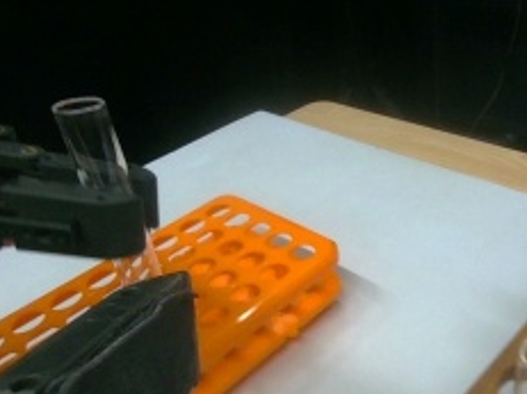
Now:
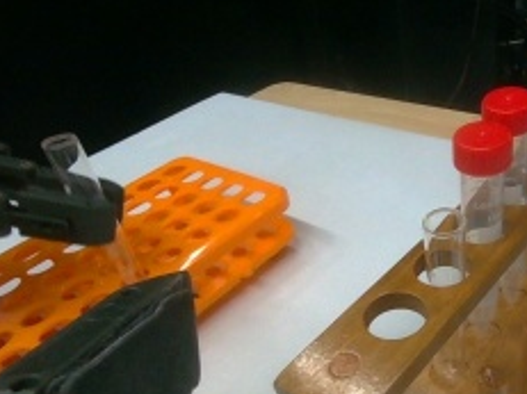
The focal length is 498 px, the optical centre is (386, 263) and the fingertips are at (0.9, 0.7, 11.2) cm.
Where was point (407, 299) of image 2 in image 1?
out of view
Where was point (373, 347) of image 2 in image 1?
out of view
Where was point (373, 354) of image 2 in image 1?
out of view
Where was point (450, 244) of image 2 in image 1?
out of view
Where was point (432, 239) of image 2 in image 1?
out of view
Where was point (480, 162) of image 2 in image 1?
out of view
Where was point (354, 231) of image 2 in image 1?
[402, 286]
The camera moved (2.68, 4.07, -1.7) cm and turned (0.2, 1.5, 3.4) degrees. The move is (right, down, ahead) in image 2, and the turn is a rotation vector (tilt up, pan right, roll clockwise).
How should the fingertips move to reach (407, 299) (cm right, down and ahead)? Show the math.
Same point in image 1: out of view, so can't triangulate
Depth ~ 18.4 cm
Right of the camera = (x - centre x) * depth / focal length = (407 - 386) * 18.4 / 498 = 0.8 cm
Down from the camera = (y - centre y) * depth / focal length = (299 - 263) * 18.4 / 498 = 1.3 cm
From the fingertips = (right, down, depth) - fingertips = (0.8, 1.3, 18.4) - (0.9, 0.7, 11.2) = (-0.1, 0.6, 7.2) cm
If I closed now, would that point be between the fingertips? no
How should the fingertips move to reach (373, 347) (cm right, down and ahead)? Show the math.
Same point in image 1: out of view, so can't triangulate
Depth ~ 16.6 cm
Right of the camera = (x - centre x) * depth / focal length = (373 - 386) * 16.6 / 498 = -0.4 cm
Down from the camera = (y - centre y) * depth / focal length = (347 - 263) * 16.6 / 498 = 2.8 cm
From the fingertips = (right, down, depth) - fingertips = (-0.4, 2.8, 16.6) - (0.9, 0.7, 11.2) = (-1.3, 2.1, 5.4) cm
If I closed now, would that point be between the fingertips? no
